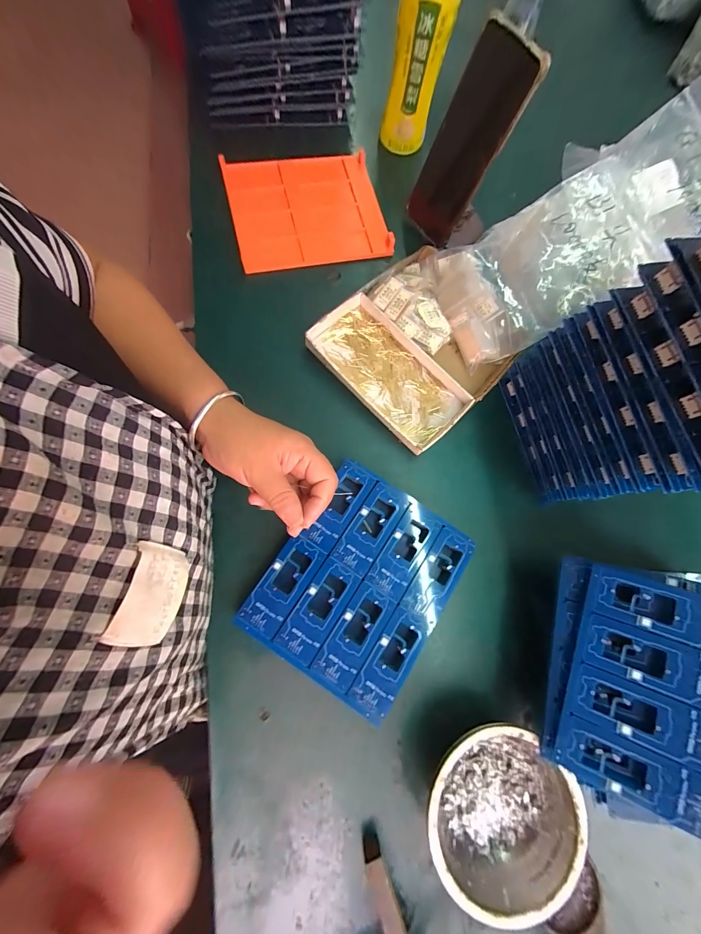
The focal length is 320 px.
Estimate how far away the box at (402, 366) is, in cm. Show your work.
Endpoints: (359, 289), (465, 414)
Actual span ≈ 19.6 cm
Apparent span = √((465 − 359)² + (414 − 289)²) = 164 px
Distance = focal length × actual span / apparent span = 320 × 19.6 / 164 = 38.2 cm
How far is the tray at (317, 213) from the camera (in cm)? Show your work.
Endpoints: (230, 215), (383, 215)
Actual span ≈ 20.7 cm
Apparent span = 383 − 230 = 153 px
Distance = focal length × actual span / apparent span = 320 × 20.7 / 153 = 43.3 cm
